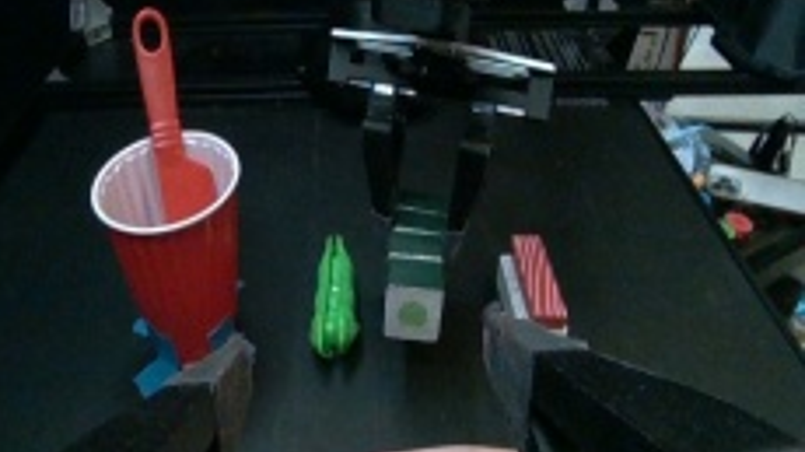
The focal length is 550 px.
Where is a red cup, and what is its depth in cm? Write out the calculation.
Pixel: (180, 275)
Edge pixels: (125, 269), (237, 219)
Span in the image = sqrt((237 - 125)^2 + (269 - 219)^2) = 123 px
Physical span: about 7.9 cm
Distance = focal length * physical span / span in the image = 550 * 7.9 / 123 = 35.3 cm
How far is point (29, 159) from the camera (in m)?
0.62
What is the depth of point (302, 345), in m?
0.44
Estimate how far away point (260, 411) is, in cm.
40.2
